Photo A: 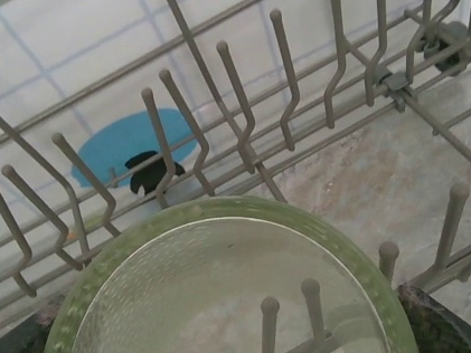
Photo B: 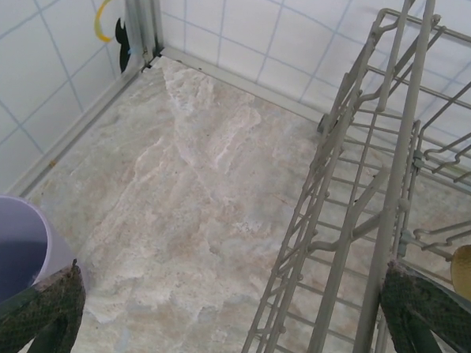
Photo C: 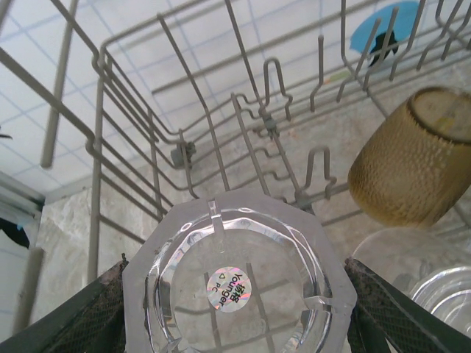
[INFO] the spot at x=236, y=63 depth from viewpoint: 35.1 cm
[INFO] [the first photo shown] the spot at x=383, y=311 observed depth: 8.4 cm
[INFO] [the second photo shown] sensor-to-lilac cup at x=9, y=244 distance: 25.8 cm
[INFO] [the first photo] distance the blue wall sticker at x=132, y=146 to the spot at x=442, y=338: 24.3 cm
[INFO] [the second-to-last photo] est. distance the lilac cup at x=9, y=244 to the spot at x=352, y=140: 40.4 cm
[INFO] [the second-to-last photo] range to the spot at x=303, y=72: 43.7 cm
